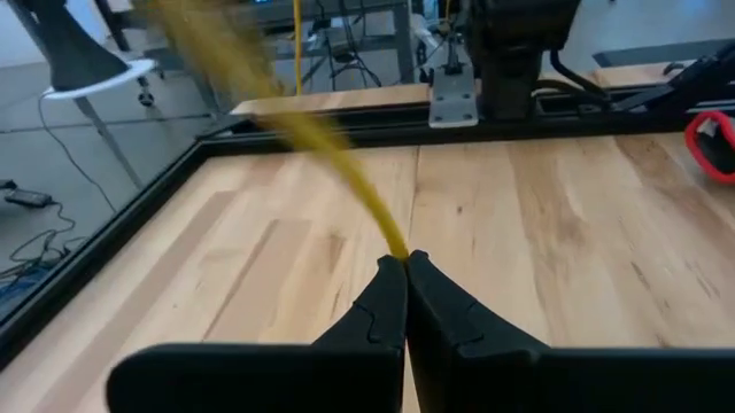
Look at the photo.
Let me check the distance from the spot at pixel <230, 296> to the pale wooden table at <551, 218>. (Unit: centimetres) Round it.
25
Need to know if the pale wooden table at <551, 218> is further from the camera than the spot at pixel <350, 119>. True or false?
False
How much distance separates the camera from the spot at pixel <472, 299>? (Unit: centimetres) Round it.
8
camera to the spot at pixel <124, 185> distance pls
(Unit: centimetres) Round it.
208
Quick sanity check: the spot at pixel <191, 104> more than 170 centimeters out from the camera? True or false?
True
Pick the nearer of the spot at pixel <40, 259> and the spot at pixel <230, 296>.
spot at pixel <230, 296>
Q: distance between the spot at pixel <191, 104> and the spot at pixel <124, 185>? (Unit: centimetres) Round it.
119
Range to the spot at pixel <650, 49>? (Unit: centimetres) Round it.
225
